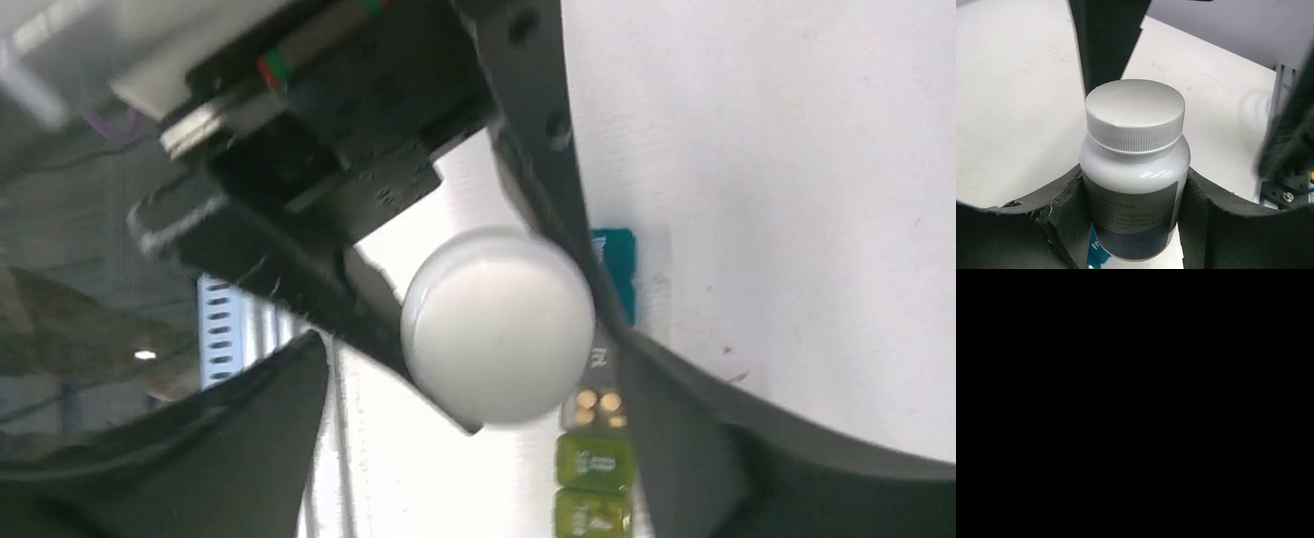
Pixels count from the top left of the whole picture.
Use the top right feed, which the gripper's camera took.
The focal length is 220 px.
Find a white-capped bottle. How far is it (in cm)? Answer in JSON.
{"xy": [1133, 168], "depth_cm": 8.2}
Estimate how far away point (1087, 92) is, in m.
0.111
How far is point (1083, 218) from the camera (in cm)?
10.9
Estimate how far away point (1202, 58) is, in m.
0.520
